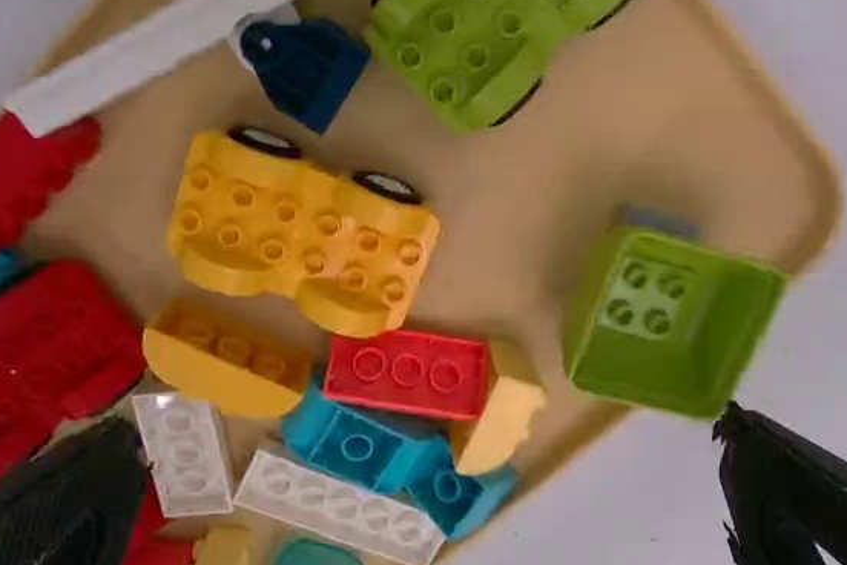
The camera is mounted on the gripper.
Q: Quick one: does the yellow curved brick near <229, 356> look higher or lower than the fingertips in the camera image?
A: higher
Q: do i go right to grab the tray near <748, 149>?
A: yes
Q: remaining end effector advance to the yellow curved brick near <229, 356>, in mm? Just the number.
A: 118
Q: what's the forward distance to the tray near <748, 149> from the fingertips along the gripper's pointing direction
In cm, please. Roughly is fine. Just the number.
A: 17
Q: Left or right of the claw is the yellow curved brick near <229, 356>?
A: left
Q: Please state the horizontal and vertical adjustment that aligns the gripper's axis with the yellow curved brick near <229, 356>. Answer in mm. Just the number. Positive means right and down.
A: (-79, 75)
